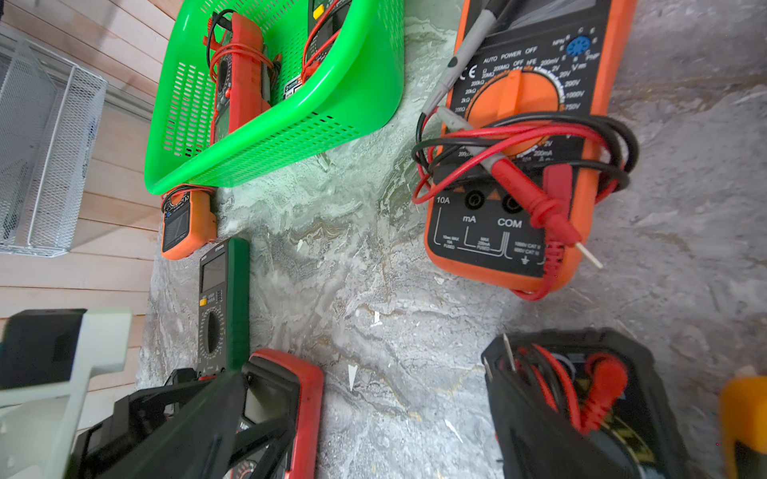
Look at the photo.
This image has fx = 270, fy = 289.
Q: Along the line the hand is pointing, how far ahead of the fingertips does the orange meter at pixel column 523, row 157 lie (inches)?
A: It's 2.9 in.
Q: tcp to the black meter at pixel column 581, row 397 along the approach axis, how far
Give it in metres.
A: 0.009 m along the approach axis.
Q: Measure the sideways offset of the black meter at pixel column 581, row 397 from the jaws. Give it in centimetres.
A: About 8.7 cm to the right.
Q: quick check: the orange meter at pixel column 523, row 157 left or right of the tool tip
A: I'd say right.
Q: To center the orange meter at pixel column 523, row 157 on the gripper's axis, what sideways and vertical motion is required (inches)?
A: The gripper should go 3.0 in to the right and 2.4 in up.
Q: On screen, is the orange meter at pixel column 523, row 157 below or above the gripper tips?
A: In the photo, the orange meter at pixel column 523, row 157 is above the gripper tips.
